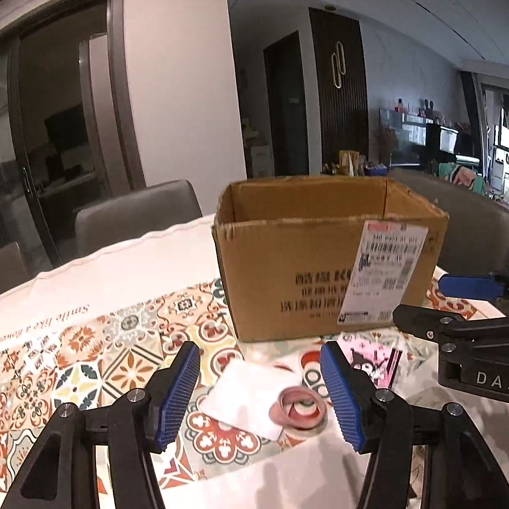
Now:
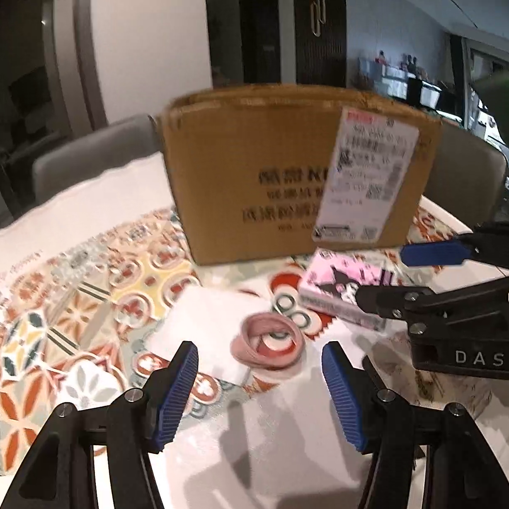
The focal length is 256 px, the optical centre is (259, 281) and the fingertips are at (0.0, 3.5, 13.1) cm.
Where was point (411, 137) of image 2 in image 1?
[421, 235]
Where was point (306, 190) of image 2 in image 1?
[333, 287]
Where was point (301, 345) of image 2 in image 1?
[323, 412]
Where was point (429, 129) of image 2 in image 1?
[437, 224]
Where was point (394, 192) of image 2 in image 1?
[406, 281]
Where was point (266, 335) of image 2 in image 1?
[297, 403]
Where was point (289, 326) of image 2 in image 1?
[315, 397]
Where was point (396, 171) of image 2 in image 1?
[408, 265]
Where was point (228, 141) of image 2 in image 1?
[271, 252]
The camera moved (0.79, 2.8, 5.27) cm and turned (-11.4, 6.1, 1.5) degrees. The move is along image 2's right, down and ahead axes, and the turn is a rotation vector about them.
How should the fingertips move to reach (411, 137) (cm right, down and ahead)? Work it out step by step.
In image 1: (421, 235)
Lens distortion: too large to triangulate
Depth ≈ 15.6 cm
Right of the camera ≈ 12.3 cm
Down from the camera ≈ -11.8 cm
Offset = (right, down, depth) − fingertips = (12.3, -11.8, 15.6) − (0.0, 3.5, 13.1) = (12.3, -15.3, 2.5) cm
Is that point where the fingertips would close? no
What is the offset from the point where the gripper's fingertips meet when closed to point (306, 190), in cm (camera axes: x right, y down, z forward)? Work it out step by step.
In image 1: (333, 287)
Lens distortion: too large to triangulate
Depth ≈ 19.2 cm
Right of the camera ≈ 3.7 cm
Down from the camera ≈ -7.3 cm
Offset = (right, down, depth) − fingertips = (3.7, -7.3, 19.2) − (0.0, 3.5, 13.1) = (3.7, -10.8, 6.1) cm
Is that point where the fingertips would close? no
